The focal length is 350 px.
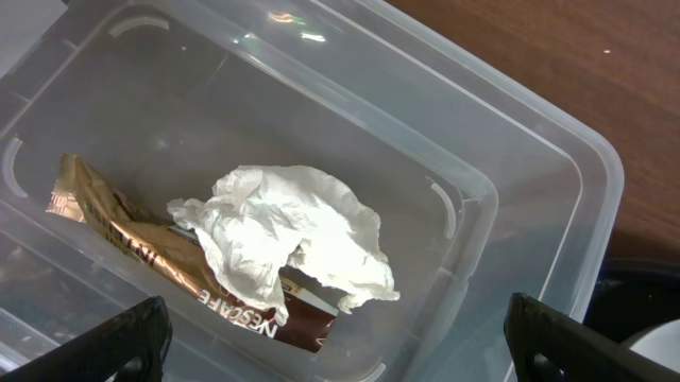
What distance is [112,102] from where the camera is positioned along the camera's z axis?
23.0 cm

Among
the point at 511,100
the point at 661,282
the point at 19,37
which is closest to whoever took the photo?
the point at 511,100

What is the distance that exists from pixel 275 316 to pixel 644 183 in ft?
0.967

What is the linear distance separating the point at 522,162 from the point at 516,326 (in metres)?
0.123

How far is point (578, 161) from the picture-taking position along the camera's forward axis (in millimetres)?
157

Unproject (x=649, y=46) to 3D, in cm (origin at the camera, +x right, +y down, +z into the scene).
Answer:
(26.9, -12.7, 29.8)

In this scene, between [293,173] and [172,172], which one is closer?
[293,173]

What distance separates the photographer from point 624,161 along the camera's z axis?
27.0 cm

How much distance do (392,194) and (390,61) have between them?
0.093m

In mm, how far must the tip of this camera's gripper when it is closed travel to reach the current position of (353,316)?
132

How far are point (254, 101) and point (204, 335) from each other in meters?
0.156

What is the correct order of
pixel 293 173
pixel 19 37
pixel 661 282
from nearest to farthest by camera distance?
pixel 293 173 < pixel 19 37 < pixel 661 282

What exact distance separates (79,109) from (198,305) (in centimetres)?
15.2

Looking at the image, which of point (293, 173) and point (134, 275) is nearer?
point (293, 173)

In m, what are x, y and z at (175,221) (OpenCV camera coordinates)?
(-0.097, 0.017, 0.202)

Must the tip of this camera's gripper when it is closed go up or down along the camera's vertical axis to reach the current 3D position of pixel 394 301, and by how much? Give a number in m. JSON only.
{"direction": "down", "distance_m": 0.038}

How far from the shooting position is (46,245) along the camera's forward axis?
0.208 metres

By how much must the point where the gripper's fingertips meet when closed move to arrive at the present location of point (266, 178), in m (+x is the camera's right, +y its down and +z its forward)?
(-0.037, -0.040, 0.078)

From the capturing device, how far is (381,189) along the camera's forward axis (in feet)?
0.780

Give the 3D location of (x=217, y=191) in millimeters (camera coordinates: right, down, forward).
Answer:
(-72, 0, 201)

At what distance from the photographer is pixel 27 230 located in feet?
0.685

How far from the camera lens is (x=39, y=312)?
200 mm

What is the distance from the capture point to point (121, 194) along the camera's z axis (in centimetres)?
19.6

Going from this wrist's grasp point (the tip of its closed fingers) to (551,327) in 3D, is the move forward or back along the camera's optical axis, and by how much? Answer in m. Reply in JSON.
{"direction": "back", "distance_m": 0.019}

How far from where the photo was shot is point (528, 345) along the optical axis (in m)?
0.085

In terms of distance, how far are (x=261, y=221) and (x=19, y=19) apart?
7.56 inches

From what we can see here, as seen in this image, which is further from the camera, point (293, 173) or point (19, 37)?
point (19, 37)
